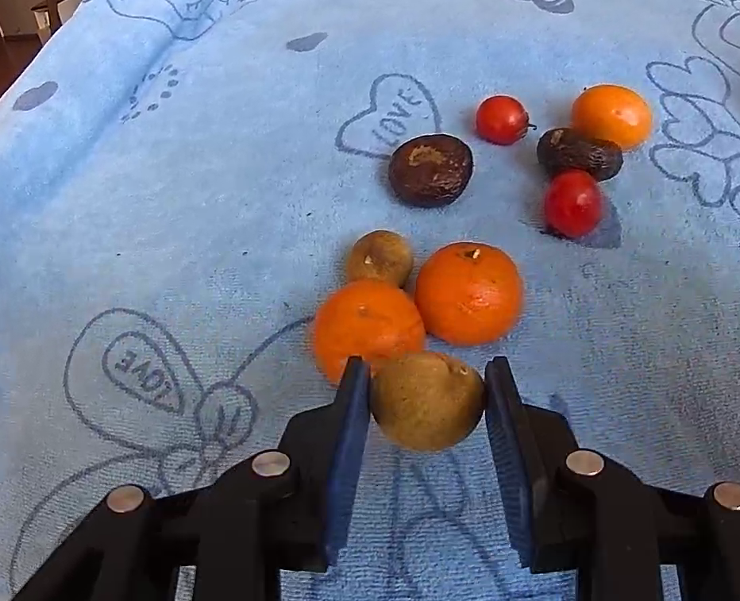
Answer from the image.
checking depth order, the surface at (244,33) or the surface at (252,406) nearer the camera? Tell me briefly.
The surface at (252,406) is nearer the lens.

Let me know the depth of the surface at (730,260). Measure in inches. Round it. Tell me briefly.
Its depth is about 7 in.

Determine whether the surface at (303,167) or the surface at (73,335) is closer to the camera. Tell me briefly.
The surface at (73,335) is nearer.

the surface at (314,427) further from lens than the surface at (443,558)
No

